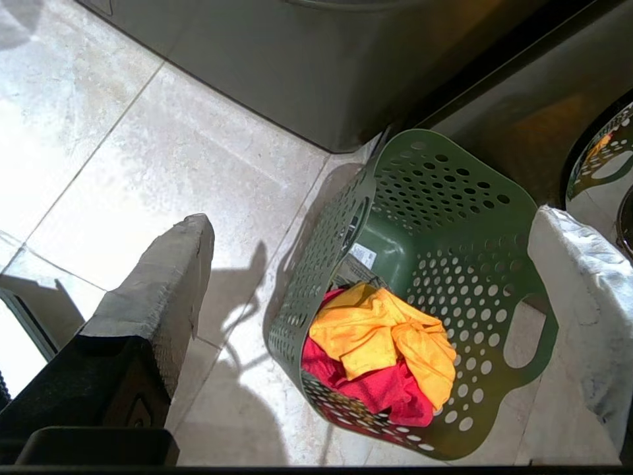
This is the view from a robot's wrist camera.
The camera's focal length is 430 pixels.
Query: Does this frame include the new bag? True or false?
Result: false
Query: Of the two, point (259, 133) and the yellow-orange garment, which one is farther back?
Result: point (259, 133)
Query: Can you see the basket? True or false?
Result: true
